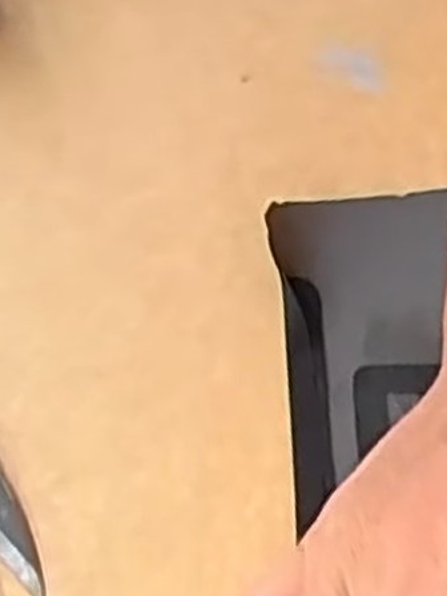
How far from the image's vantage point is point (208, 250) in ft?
0.948

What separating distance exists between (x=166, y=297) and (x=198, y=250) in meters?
0.017

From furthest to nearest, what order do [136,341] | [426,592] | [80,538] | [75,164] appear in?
[75,164]
[136,341]
[80,538]
[426,592]

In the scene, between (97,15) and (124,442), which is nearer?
(124,442)

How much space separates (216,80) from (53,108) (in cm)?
5.0

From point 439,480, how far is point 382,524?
0.015 meters

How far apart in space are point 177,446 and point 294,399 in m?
0.033

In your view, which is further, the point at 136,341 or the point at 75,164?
the point at 75,164

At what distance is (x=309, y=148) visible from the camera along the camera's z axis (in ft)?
1.005

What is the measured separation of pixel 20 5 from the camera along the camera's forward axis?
1.103 feet

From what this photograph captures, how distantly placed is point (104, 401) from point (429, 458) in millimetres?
95

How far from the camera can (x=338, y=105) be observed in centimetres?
31.5

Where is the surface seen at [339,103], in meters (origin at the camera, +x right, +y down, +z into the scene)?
(0.036, -0.059, 0.316)

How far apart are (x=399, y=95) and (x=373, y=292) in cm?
7.2

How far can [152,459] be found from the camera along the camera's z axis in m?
0.258

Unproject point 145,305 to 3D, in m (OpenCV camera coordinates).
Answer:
(-0.021, 0.002, 0.280)

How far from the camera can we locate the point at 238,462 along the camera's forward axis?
0.257 metres

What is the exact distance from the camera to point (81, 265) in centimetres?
28.7

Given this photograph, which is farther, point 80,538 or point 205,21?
point 205,21

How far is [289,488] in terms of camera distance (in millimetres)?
253

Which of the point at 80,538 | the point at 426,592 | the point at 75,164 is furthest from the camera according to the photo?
the point at 75,164

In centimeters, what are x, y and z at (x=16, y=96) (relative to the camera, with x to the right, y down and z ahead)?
(-6.3, -6.1, 31.8)

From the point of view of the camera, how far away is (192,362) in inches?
10.69
